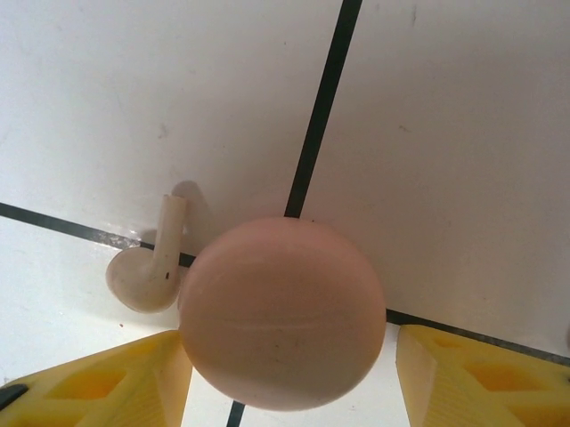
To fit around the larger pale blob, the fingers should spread 4.5cm.
